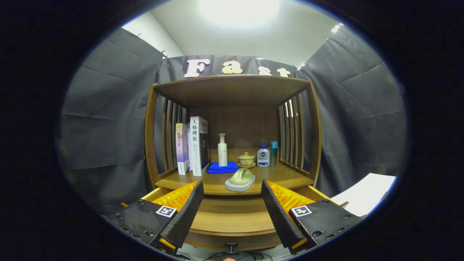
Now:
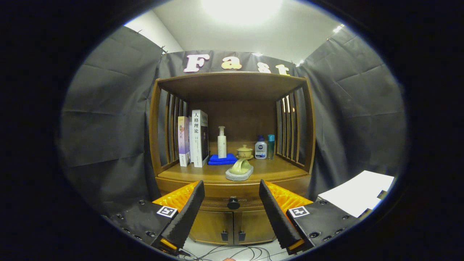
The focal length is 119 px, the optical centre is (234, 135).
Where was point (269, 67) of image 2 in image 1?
[270, 71]
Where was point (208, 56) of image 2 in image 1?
[208, 61]
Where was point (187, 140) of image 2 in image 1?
[186, 148]
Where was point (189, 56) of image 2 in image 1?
[189, 60]
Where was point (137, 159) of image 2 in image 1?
[136, 165]
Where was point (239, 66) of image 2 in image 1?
[240, 70]
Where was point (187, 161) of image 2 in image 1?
[186, 169]
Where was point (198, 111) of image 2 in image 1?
[197, 118]
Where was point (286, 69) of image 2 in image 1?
[287, 73]
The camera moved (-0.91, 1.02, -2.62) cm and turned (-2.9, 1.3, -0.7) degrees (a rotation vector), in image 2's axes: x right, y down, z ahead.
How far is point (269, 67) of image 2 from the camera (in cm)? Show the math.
In image 1: (270, 71)
Lens distortion: too large to triangulate
Estimated depth: about 132.2 cm
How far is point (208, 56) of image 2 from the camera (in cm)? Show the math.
In image 1: (208, 61)
Lens distortion: too large to triangulate
Estimated depth: about 118.0 cm
